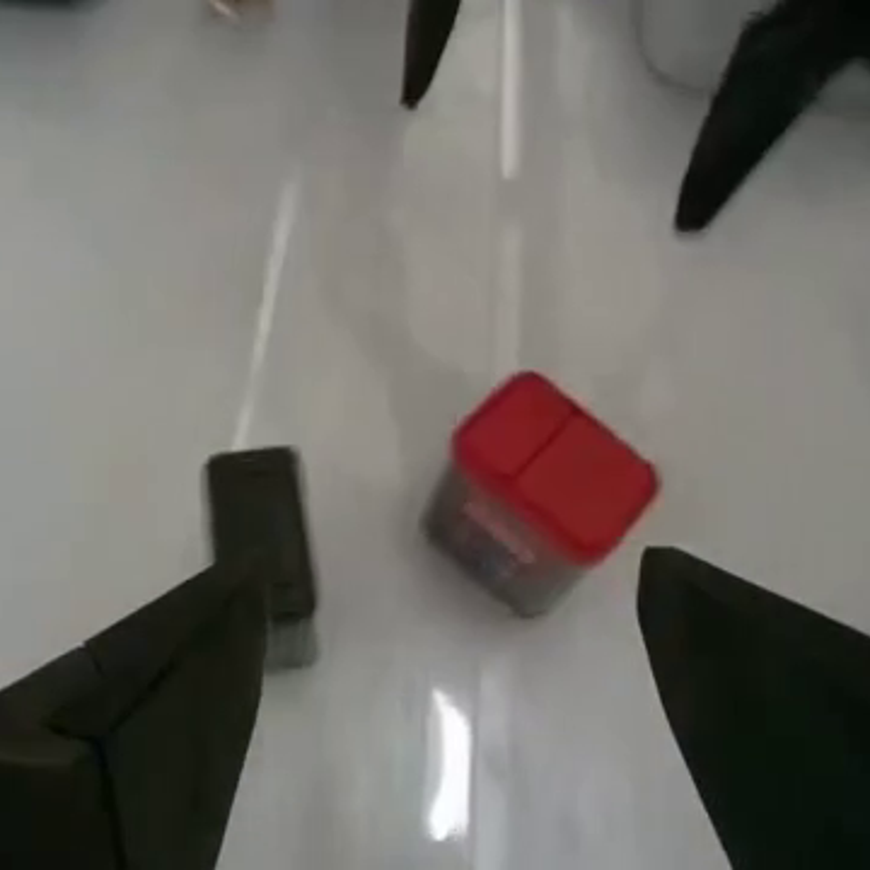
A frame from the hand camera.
Input: The red-lidded paprika tin seen at [549, 486] is on the left or the right of the end effector?
Output: right
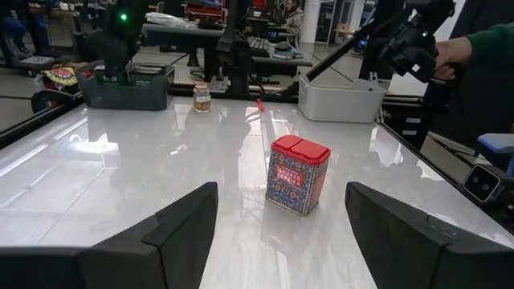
Input: The red-lidded paprika tin seen at [299, 160] is on the left or the right of the end effector?
Output: right
